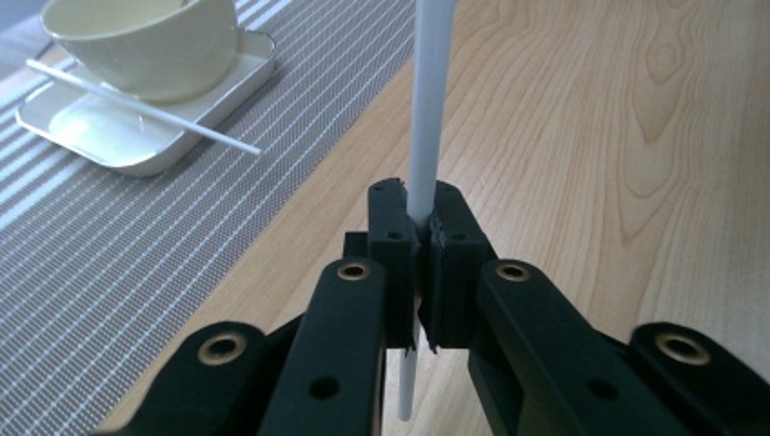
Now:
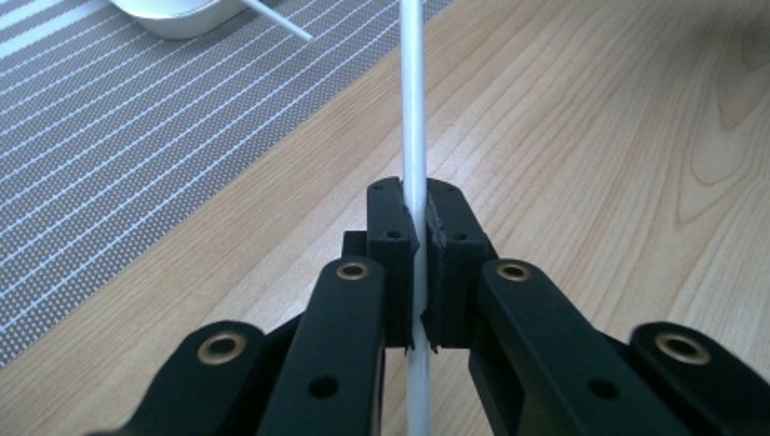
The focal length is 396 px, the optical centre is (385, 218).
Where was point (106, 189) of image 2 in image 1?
[100, 327]
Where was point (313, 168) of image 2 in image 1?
[281, 265]
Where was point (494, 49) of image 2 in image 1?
hidden
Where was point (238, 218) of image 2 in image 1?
hidden
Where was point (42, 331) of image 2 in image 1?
out of view
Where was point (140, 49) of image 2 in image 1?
[120, 192]
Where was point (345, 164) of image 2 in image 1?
[310, 254]
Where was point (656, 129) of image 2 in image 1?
[587, 157]
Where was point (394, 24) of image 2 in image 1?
[337, 118]
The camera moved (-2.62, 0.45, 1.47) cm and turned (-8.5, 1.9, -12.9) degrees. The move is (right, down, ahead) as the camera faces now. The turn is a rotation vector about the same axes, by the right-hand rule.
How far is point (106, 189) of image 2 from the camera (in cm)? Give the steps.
Same point in image 1: (100, 327)
Lens distortion: small
Corrected for the turn = (100, 327) rotated by (8.5, -1.9, 12.9) degrees = (74, 201)
Parallax in x = 74 − 106 = -32 px
Pixels from centre = 74 − 385 = -311 px
Depth = (focal length × move right − pixels from centre × move ahead) / parallax = (396 × (-2.62) − (-311) × 1.47) / (-32) = (-1037.52 − (-457.17)) / (-32) = -580.35 / (-32) = 18.1 cm
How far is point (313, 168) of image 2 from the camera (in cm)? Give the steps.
Same point in image 1: (281, 265)
Lens distortion: small
Corrected for the turn = (281, 265) rotated by (8.5, -1.9, 12.9) degrees = (266, 181)
Parallax in x = 266 − 313 = -47 px
Pixels from centre = 266 − 385 = -119 px
Depth = (focal length × move right − pixels from centre × move ahead) / parallax = (396 × (-2.62) − (-119) × 1.47) / (-47) = (-1037.52 − (-174.93)) / (-47) = -862.59 / (-47) = 18.4 cm
